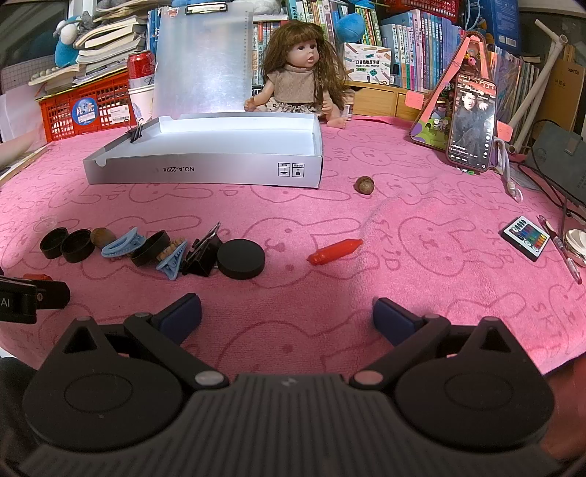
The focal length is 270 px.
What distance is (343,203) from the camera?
26.3cm

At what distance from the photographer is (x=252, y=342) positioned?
5.51 inches

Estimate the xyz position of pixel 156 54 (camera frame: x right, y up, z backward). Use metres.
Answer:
(-0.303, 0.407, -0.465)

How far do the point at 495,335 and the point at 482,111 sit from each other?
1.434ft

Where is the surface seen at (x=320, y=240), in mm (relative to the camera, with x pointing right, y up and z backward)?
(24, -5, -215)

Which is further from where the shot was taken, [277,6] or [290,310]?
[277,6]

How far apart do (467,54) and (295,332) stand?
517mm

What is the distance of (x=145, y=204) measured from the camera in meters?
0.249

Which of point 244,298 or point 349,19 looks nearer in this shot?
point 244,298

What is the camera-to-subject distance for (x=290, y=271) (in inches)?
7.29

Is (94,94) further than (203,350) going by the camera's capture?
Yes

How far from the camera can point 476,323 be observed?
0.147m

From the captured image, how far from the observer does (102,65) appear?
1.513 feet

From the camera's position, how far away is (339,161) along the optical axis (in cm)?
35.5

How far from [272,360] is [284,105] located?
52.6cm

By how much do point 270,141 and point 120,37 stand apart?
50.6cm

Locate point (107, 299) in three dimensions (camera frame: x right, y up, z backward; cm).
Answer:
(-12.5, -4.5, -15.3)

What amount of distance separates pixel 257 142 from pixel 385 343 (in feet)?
1.106

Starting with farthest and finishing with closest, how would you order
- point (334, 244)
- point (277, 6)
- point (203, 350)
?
point (277, 6), point (334, 244), point (203, 350)

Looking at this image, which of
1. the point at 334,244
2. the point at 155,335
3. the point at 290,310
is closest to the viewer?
the point at 155,335

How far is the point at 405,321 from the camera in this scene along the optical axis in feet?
0.340

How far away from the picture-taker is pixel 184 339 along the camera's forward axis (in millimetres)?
112

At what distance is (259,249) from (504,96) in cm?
75.3
